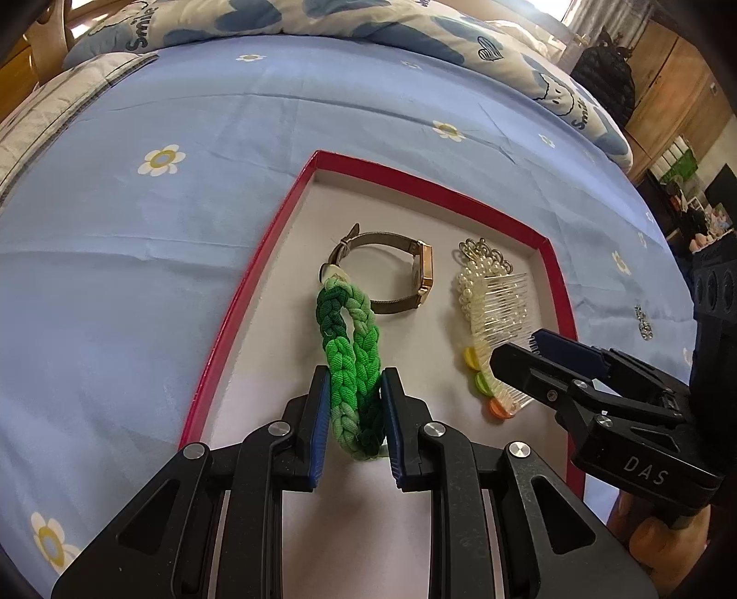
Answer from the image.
**Question:** Is it the surface at [328, 233] or the surface at [163, 431] that's farther from the camera?
**Answer:** the surface at [328, 233]

**Question:** When you look at this picture and think about how far things are from the camera, which would you say is nearer, the surface at [173, 258] or the green braid seen at [350, 355]?
**Answer:** the green braid seen at [350, 355]

**Question:** Tell me how far it is between the surface at [173, 258] and the green braid seen at [350, 355]. I need it in meters.
**Answer:** ~0.123 m

**Question:** Which is at a greater distance from the camera, the surface at [362, 98] or the surface at [539, 332]?
**Answer:** the surface at [362, 98]

